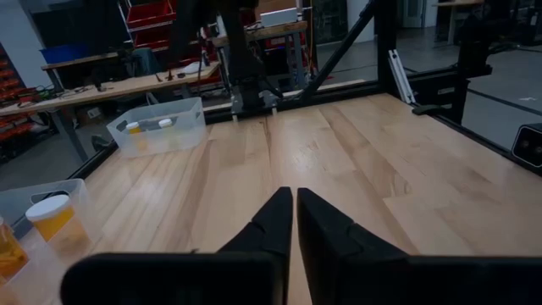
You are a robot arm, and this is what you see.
Query: Suppose a haze effect is added that grows stronger toward the bottom of the picture; which of the bottle seen at (13, 257) or the white cap seen at (52, 206) looks hazier?
Result: the bottle
Query: Tapping the bottle seen at (13, 257) on its left edge sends it which way, away from the centre or toward the centre of the image?
Result: toward the centre
Query: To close the sideways distance to the white cap seen at (52, 206), should the arm shift right or left as seen by the wrist camera?
Result: left
Query: Suppose the image is mirrored across its horizontal midline. Is the bottle seen at (13, 257) then right or left of centre?
Result: left
Query: Would a gripper nudging the white cap seen at (52, 206) straight to the image's closest side edge push it right or left?
Result: left
